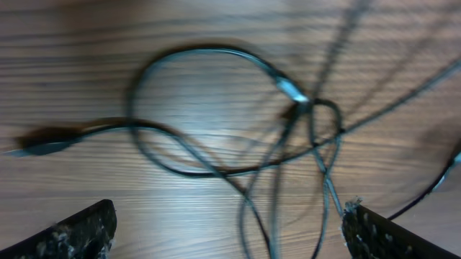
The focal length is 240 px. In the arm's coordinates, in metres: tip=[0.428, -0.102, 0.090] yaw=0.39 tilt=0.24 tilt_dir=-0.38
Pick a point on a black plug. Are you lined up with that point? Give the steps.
Black plug: pixel (50, 139)
Going straight down, the gripper lands at: (208, 100)
Gap right in the image: about -0.118 m
Gap up in the image: about -0.023 m
Image right, in the arm's axes = (cos(yaw), sin(yaw)) = (cos(0.39), sin(0.39)) = (0.925, 0.380)
Image up, in the arm's axes = (-sin(yaw), cos(yaw)) = (-0.380, 0.925)
Move = gap right * image right + gap up * image up = -0.118 * (0.925, 0.380) + (-0.023) * (-0.380, 0.925) = (-0.100, -0.066) m
Goal = tip + move = (0.428, -0.102) + (-0.100, -0.066) = (0.328, -0.168) m
Length of the move = sqrt((-0.100)^2 + (-0.066)^2) = 0.120 m
Lined up (within 0.02 m)? 0.120 >= 0.02, so no
